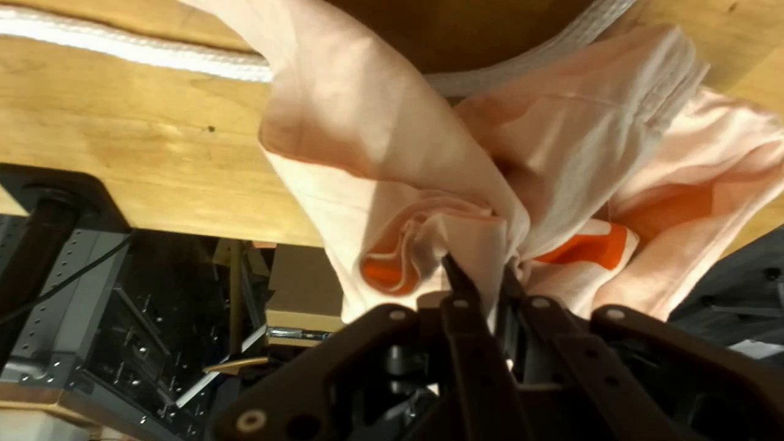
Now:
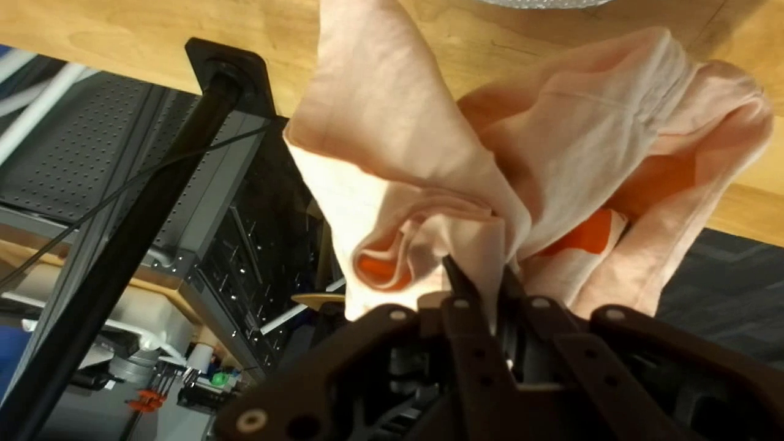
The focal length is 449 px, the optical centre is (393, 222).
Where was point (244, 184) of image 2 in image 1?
[128, 259]
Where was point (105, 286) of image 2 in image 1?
out of view
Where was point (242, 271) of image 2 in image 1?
[143, 349]
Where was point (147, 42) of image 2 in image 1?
out of view
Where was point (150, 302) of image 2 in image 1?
[24, 424]
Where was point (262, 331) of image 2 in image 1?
[178, 403]
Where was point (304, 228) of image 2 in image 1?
[212, 280]
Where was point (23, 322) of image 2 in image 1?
out of view
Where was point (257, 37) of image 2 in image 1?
[84, 158]
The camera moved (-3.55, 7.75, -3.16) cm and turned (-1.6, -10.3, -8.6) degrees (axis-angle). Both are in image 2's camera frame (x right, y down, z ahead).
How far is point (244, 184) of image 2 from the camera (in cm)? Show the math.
Same point in image 1: (128, 259)
Lens distortion: small
Without the rotation = (128, 259) rotated by (1.6, 10.3, 8.6) degrees = (226, 213)
Disparity in y = 213 - 184 = 29 px
Pixels from centre = 213 - 222 = -9 px
Depth = (focal length × move down - pixels from centre × move ahead) / disparity = (449 × 7.75 - (-9) × (-3.16)) / 29 = (3479.75 - 28.44) / 29 = 3451.31 / 29 = 119.0 cm
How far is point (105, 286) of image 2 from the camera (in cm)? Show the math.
Same point in image 1: out of view, so can't triangulate
Depth by eye ≈ 32.5 cm
